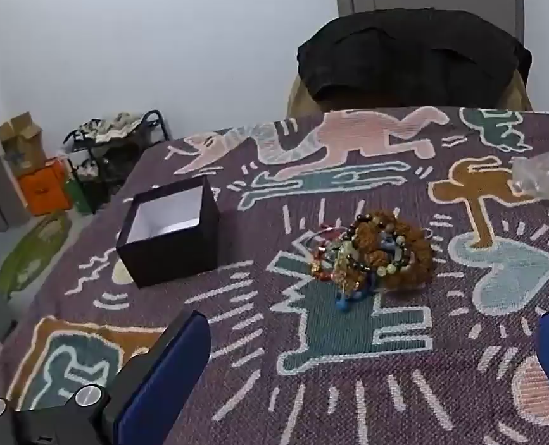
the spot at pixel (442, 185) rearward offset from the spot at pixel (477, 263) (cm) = 11.6
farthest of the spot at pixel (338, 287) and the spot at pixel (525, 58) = spot at pixel (525, 58)
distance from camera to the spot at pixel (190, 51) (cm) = 181.2
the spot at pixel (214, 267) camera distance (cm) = 42.7
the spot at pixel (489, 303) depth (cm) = 29.3
